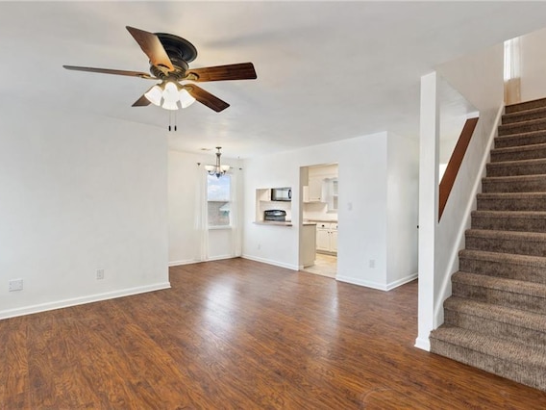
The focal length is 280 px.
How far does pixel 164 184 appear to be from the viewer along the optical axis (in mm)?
4344

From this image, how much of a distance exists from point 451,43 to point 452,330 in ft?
7.63

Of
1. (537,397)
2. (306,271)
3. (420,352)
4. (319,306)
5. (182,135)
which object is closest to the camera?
(537,397)

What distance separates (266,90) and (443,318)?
2750 millimetres

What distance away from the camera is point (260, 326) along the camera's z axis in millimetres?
2987

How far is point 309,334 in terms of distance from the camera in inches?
111

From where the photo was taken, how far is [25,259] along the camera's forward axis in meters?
3.18

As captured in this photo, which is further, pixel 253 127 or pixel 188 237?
pixel 188 237

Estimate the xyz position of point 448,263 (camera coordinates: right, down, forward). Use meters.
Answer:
(1.69, 0.56, 2.78)

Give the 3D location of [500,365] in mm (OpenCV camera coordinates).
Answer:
(1688, 1192, 2161)

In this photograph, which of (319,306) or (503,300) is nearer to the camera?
(503,300)

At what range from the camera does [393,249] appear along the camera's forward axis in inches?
181

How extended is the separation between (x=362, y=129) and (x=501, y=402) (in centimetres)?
345

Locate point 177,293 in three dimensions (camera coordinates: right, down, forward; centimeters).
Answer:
(-141, 129, 408)

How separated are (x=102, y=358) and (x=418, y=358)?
265 centimetres

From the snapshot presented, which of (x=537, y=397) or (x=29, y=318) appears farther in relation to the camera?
(x=29, y=318)

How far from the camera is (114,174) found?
3845 mm

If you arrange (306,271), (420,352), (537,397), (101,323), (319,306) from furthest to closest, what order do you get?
(306,271) > (319,306) > (101,323) > (420,352) > (537,397)

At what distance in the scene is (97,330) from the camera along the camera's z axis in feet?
9.22

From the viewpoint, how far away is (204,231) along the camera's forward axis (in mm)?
6346

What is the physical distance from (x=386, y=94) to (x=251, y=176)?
4.21 metres

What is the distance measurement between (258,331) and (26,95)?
141 inches

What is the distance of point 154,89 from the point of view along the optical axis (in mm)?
1963
